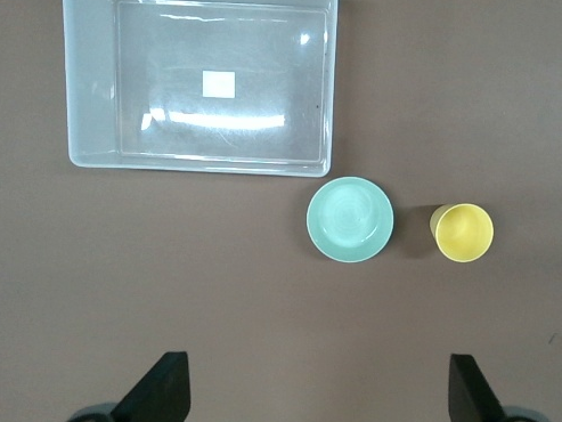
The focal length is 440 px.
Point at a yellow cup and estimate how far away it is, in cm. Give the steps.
Position in the image: (463, 232)
Edge pixels: (430, 233), (494, 233)
Size in the image = 494 − 430 = 64 px
Physical size ≈ 8.5 cm
Distance from the camera = focal length × physical size / size in the image = 440 × 8.5 / 64 = 58.4 cm
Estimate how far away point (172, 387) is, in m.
0.136
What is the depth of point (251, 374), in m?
0.681
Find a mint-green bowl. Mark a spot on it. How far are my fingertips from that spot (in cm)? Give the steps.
Where the fingertips would meet: pixel (318, 380), depth ≈ 16.4 cm
Mint-green bowl: pixel (349, 219), depth ≈ 65.4 cm
Forward = object depth − fingertip depth = 65.4 − 16.4 = 49.0 cm
Right of the fingertips ≈ 1.4 cm
Down from the fingertips ≈ -5.3 cm
Total distance = √(forward² + right² + down²) = √(49.0² + 1.4² + (-5.3)²) = 49.3 cm
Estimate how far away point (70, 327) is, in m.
0.664
